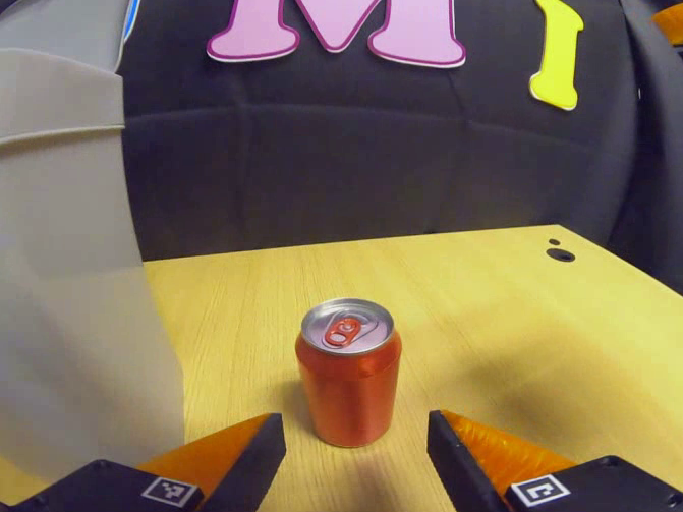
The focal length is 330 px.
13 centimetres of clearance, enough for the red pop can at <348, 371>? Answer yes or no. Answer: yes
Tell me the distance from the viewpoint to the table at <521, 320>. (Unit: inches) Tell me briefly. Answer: The estimated depth of the table at <521, 320> from the camera is 14.2 inches.
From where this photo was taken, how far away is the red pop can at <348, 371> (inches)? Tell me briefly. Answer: From the lens, the red pop can at <348, 371> is about 6.8 inches away.
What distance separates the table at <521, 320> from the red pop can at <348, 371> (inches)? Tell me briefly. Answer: The table at <521, 320> and the red pop can at <348, 371> are 10.9 inches apart.
